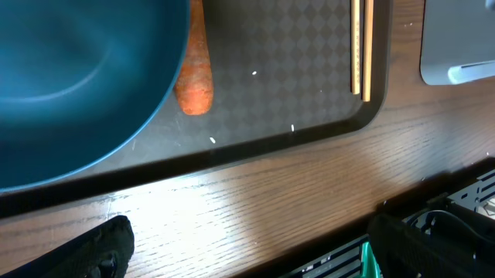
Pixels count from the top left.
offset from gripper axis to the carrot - left by 3.7 cm, up by 3.2 cm
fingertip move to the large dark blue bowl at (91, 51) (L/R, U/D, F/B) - left by 10.6 cm, up by 5.2 cm, forward by 10.7 cm
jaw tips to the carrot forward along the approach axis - 10.5 cm
